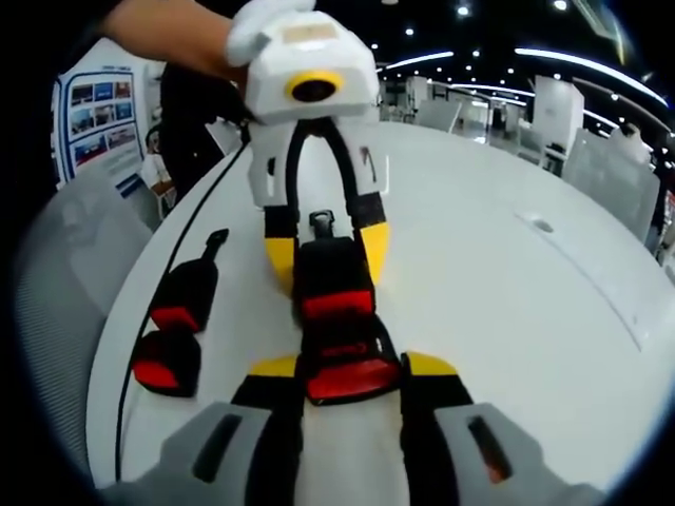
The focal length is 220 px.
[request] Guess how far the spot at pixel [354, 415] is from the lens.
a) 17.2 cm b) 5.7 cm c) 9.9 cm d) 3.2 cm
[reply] c
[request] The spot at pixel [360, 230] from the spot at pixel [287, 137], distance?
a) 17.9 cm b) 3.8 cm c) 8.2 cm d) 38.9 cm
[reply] c
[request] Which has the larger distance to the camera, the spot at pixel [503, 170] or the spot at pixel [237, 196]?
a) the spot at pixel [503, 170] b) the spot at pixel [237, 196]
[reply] a
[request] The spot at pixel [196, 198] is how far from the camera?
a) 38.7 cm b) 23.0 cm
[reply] a
